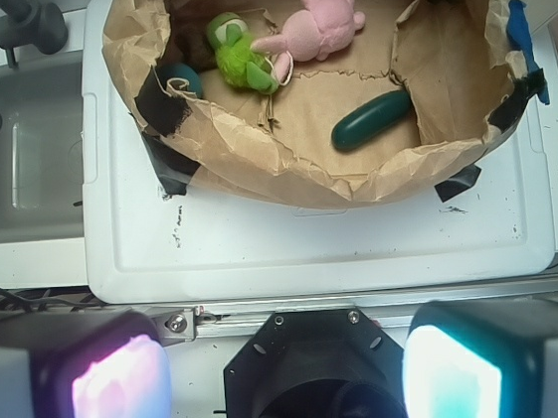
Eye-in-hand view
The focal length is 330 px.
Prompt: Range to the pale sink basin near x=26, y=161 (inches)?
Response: 12.6 inches

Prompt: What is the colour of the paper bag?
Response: Brown

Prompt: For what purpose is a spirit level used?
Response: A spirit level is used to check whether a surface is perfectly horizontal or vertical.

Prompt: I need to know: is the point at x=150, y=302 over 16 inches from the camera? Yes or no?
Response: no

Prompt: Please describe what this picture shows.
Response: The picture shows a view from above of an open brown paper bag holding soft toys and a dark green elongated object, resting on a white surface beside a grey sink, with parts of a gripper at the lower edge.

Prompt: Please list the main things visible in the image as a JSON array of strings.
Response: ["brown paper bag", "green plush toy", "pink plush toy", "dark green elongated object", "white surface", "grey sink", "dark faucet", "gripper parts"]

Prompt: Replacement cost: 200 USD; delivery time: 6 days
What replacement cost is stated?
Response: 200 USD

